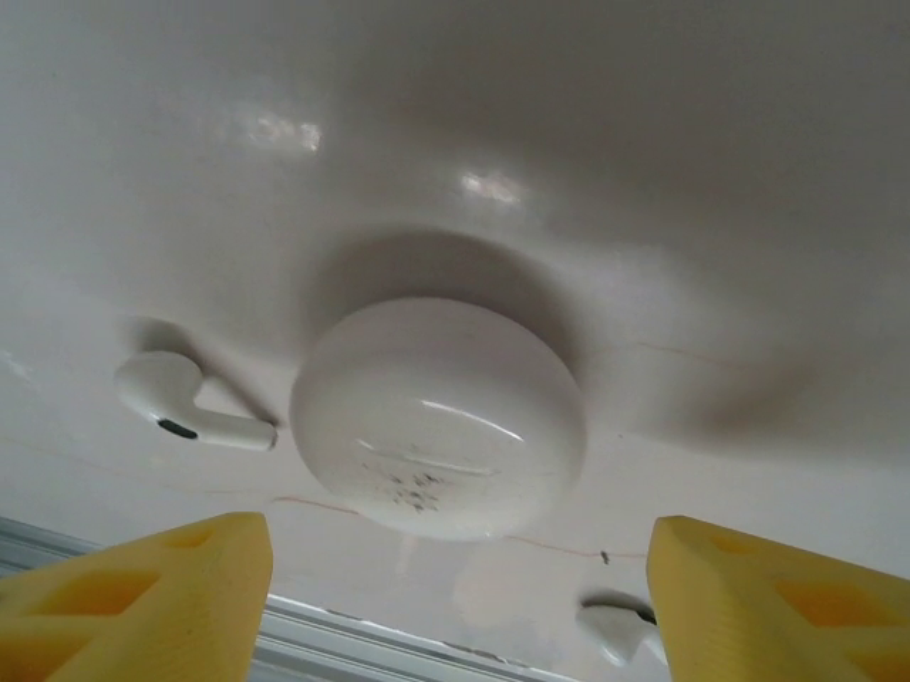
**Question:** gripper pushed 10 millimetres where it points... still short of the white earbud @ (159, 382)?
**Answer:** Yes

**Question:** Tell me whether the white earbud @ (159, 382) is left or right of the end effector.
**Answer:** left

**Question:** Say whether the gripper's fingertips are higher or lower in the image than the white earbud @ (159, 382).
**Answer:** Lower

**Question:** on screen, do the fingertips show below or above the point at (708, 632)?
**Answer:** Above

